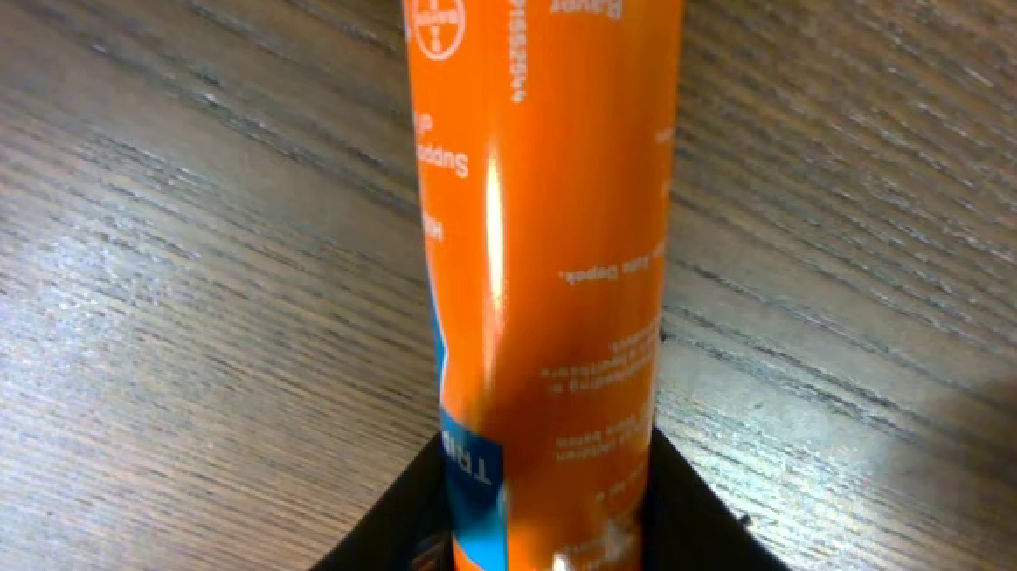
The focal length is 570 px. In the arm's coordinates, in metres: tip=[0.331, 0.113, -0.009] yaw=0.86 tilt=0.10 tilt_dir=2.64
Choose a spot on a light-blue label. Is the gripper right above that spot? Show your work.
Light-blue label: pixel (472, 465)
Spot straight below the gripper: (549, 449)
Offset right in the image ~ -0.009 m
Offset up in the image ~ 0.016 m (measured parallel to the ground, though from here the point appears below the landing spot)
Image right, in the arm's axes = (cos(yaw), sin(yaw)) = (cos(0.86), sin(0.86)) = (0.652, 0.758)
Image up, in the arm's axes = (-sin(yaw), cos(yaw)) = (-0.758, 0.652)
Move = offset right * image right + offset up * image up = -0.009 * (0.652, 0.758) + 0.016 * (-0.758, 0.652) = (-0.018, 0.004) m
Goal = tip + move = (0.331, 0.113) + (-0.018, 0.004) = (0.313, 0.117) m
Length of the move = sqrt((-0.018)**2 + 0.004**2) = 0.018 m
Lined up (within 0.02 m)? 0.018 < 0.02, so yes
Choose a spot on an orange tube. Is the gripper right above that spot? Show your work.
Orange tube: pixel (542, 20)
Spot straight below the gripper: (549, 449)
Offset right in the image ~ -0.001 m
Offset up in the image ~ 0.067 m
Image right, in the arm's axes = (cos(yaw), sin(yaw)) = (cos(0.86), sin(0.86)) = (0.652, 0.758)
Image up, in the arm's axes = (-sin(yaw), cos(yaw)) = (-0.758, 0.652)
Move = offset right * image right + offset up * image up = -0.001 * (0.652, 0.758) + 0.067 * (-0.758, 0.652) = (-0.051, 0.043) m
Goal = tip + move = (0.331, 0.113) + (-0.051, 0.043) = (0.280, 0.156) m
Length of the move = sqrt((-0.051)**2 + 0.043**2) = 0.067 m
Lined up (within 0.02 m)? 0.067 >= 0.02, so no
